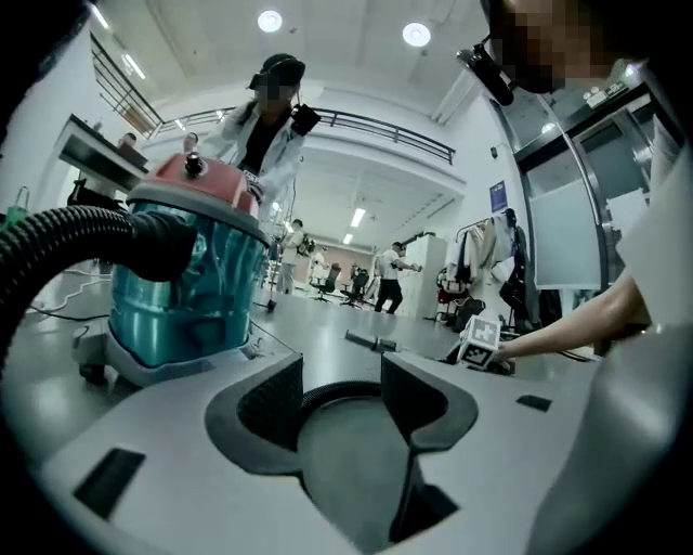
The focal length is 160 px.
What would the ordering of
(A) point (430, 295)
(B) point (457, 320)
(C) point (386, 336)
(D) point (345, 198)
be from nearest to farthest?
(C) point (386, 336)
(B) point (457, 320)
(A) point (430, 295)
(D) point (345, 198)

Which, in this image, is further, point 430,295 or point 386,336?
point 430,295

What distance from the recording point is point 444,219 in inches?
126.83

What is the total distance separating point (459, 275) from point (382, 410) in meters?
2.307

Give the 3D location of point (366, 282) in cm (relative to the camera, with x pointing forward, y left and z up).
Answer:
(444.2, -59.2, -18.9)

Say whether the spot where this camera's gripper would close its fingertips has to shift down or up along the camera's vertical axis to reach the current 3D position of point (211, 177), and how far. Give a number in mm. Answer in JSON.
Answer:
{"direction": "up", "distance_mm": 202}

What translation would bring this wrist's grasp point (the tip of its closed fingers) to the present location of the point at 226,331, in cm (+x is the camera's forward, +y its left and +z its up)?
(13.7, 21.8, -4.6)

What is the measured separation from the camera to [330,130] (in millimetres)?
2260

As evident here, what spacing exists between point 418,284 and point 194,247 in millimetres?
3307

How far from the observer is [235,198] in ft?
0.722

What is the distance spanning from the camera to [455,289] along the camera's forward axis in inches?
86.56

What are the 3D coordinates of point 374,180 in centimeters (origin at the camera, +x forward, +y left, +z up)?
(317.1, -62.1, 201.6)

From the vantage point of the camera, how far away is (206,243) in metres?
0.192

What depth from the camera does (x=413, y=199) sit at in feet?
11.896

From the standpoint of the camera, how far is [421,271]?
9.872ft

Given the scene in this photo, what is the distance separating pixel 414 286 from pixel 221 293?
337.2cm

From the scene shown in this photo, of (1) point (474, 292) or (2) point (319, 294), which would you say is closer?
(1) point (474, 292)

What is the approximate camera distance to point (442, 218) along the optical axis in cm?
331.0

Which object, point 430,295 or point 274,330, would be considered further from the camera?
point 430,295

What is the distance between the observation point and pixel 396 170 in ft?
8.242

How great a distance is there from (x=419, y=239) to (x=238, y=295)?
3639 millimetres

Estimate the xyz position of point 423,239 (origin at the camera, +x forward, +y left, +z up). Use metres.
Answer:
(3.154, -1.631, 0.753)

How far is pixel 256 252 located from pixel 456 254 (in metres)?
2.696

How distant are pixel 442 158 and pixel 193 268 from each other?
4.373 meters

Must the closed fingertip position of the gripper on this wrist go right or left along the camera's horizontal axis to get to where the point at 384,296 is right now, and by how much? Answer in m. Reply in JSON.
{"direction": "right", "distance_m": 0.769}

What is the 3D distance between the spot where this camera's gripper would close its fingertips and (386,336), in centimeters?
99.3

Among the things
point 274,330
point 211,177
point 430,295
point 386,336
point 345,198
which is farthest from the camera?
point 345,198
